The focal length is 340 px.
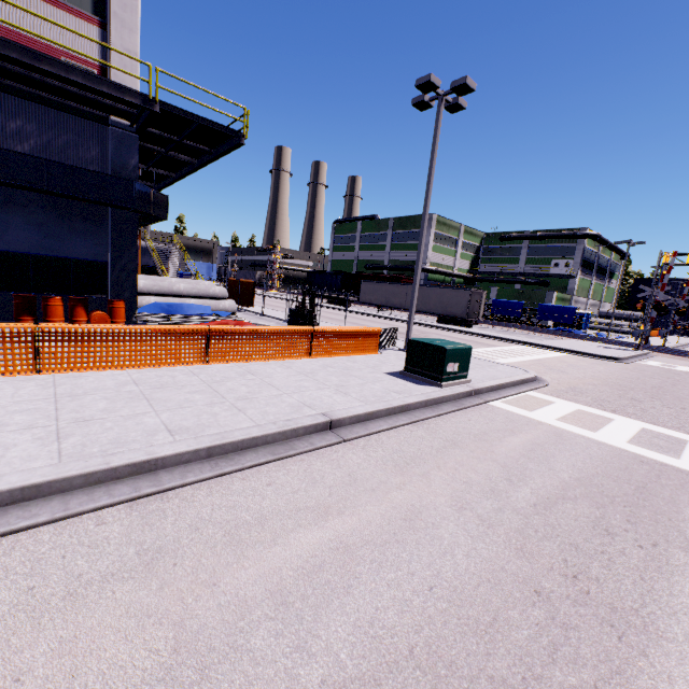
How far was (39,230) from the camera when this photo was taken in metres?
12.4

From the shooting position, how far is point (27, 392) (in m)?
5.95

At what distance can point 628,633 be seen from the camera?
2.93m

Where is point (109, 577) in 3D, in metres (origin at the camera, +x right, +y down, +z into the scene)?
(-2.00, 1.98, 2.92)

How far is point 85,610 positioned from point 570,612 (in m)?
4.03

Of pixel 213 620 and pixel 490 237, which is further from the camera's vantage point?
pixel 490 237

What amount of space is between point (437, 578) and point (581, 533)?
7.23ft

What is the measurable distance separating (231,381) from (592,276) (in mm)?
67201

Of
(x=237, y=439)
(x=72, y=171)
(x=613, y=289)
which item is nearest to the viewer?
(x=237, y=439)

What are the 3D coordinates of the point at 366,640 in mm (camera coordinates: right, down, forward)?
(169, 2260, 2635)

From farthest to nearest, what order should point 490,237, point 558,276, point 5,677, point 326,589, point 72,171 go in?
point 490,237 > point 558,276 > point 72,171 > point 326,589 > point 5,677

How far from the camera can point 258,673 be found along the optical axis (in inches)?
91.9

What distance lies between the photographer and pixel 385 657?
99.4 inches

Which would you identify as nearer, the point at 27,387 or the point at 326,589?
the point at 326,589

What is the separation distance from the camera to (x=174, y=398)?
21.0ft

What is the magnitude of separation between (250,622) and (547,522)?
12.1 ft

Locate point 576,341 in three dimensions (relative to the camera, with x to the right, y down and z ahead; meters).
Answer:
(19.39, -0.22, 28.80)

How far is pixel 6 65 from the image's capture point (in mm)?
10156

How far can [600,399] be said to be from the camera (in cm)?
1093

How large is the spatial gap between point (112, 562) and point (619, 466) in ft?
25.2

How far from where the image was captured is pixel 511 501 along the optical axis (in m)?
4.72

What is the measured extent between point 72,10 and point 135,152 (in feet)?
14.6

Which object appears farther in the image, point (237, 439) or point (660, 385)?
point (660, 385)
